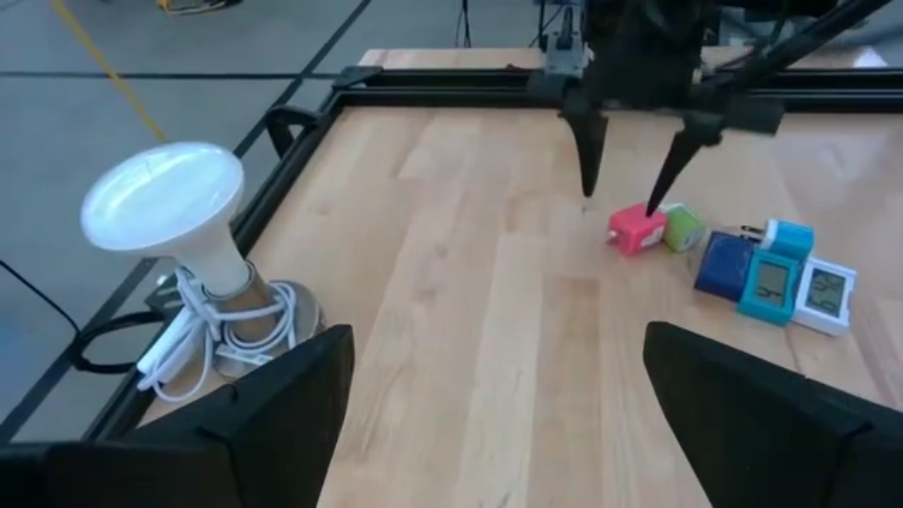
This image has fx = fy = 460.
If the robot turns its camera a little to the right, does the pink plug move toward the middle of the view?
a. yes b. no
a.
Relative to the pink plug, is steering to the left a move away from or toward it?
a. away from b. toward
a.
